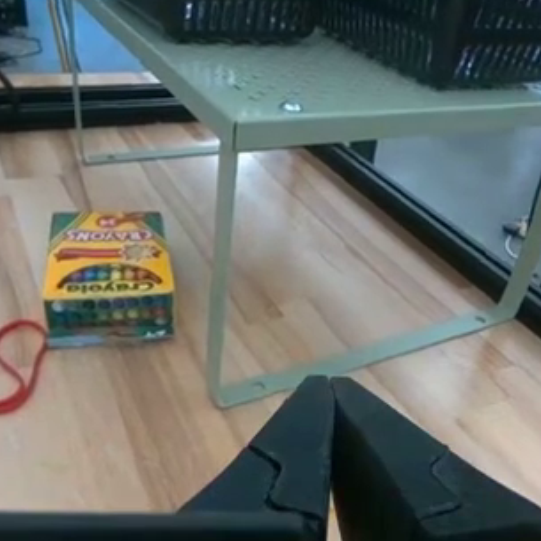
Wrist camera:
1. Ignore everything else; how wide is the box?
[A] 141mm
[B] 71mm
B
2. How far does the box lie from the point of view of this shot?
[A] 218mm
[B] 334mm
B
